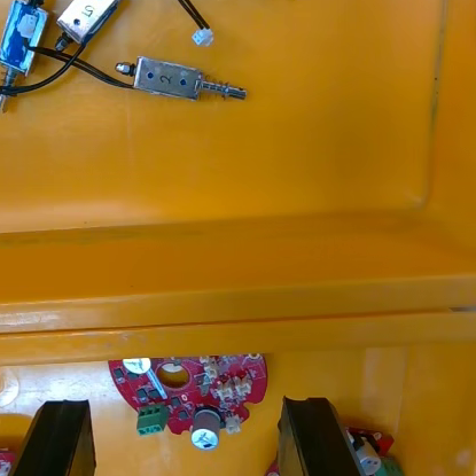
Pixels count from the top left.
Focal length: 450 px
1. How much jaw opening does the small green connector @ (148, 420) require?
1.7 cm.
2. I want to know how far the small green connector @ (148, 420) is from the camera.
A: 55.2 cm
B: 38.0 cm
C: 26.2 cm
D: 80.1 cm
C
